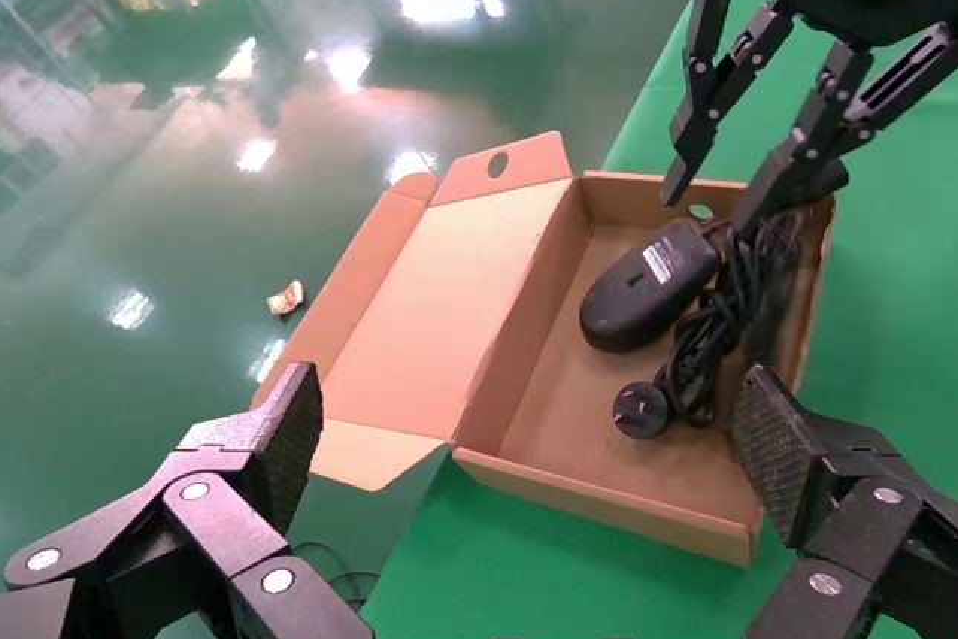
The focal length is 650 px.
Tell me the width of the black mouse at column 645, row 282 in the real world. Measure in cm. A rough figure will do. 5 cm
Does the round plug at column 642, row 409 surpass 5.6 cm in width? no
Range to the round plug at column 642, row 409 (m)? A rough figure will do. 0.40 m
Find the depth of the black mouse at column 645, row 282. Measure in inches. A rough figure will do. 17 in
